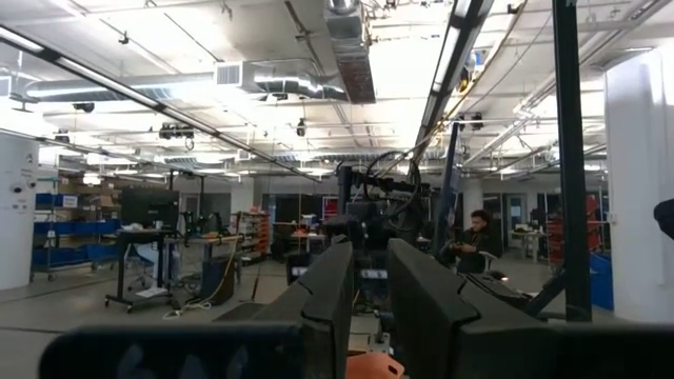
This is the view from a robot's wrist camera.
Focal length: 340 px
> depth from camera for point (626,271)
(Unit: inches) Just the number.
124.6
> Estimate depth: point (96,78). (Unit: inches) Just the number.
127.8
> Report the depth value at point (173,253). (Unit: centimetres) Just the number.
425.3
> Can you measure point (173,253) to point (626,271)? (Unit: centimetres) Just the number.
489.4
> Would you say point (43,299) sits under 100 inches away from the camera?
No
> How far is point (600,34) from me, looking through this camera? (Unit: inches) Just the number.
100.5
